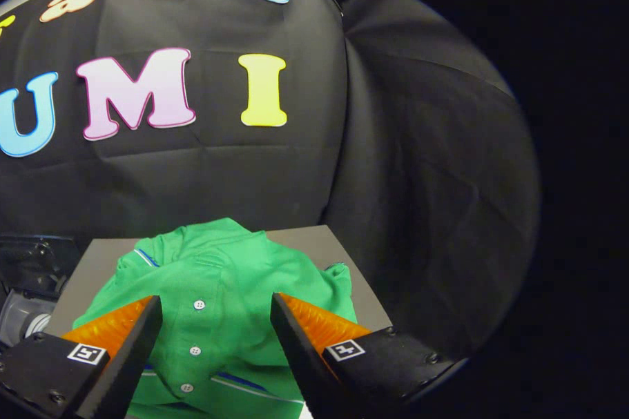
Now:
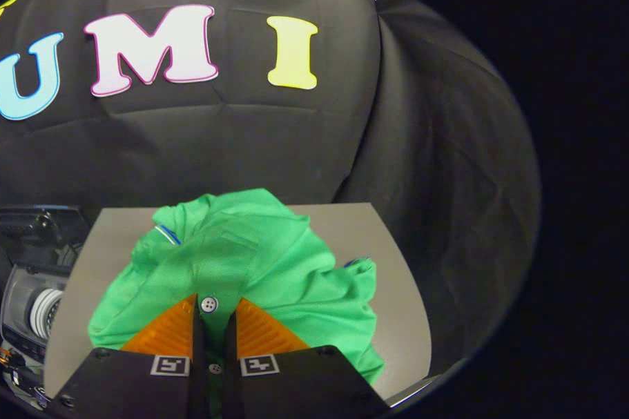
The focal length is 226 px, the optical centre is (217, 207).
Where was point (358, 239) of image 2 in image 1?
[324, 256]
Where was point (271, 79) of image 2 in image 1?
[244, 120]
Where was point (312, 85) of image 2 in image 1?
[282, 122]
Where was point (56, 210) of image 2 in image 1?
[53, 239]
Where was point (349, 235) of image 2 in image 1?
[315, 253]
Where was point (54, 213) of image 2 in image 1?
[51, 242]
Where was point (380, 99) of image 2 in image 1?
[349, 126]
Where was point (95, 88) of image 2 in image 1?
[87, 131]
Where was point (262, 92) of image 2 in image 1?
[237, 134]
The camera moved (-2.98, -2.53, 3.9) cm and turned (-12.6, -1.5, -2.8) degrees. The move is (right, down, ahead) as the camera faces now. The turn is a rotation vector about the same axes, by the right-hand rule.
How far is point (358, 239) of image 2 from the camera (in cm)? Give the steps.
In image 1: (324, 256)
Lens distortion: too large to triangulate
Estimated depth ≈ 24.9 cm
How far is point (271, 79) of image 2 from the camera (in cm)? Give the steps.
In image 1: (244, 120)
Lens distortion: too large to triangulate
Estimated depth ≈ 46.0 cm
